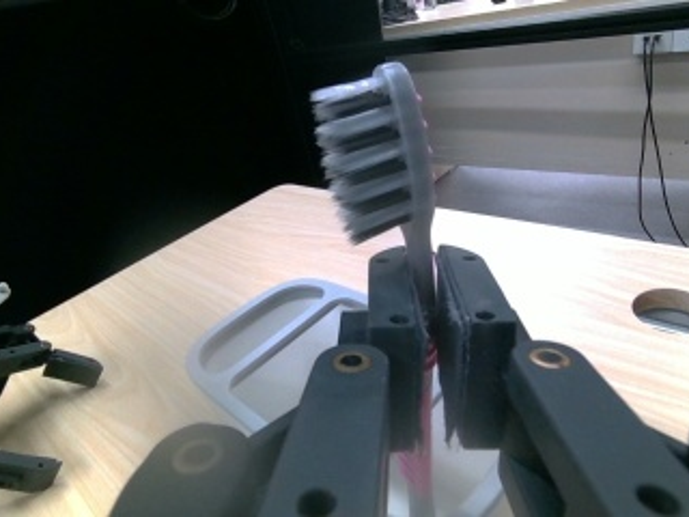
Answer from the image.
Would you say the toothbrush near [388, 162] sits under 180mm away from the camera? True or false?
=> True.
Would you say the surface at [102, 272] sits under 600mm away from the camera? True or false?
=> False.
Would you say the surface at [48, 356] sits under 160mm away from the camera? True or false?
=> False.
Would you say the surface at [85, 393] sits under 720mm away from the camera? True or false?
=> True.
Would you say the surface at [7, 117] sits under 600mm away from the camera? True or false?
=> False.
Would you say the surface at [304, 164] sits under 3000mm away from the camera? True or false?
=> True.
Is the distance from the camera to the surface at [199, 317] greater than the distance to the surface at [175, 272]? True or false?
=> False.
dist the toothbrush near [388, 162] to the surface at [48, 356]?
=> Straight line: 407mm.
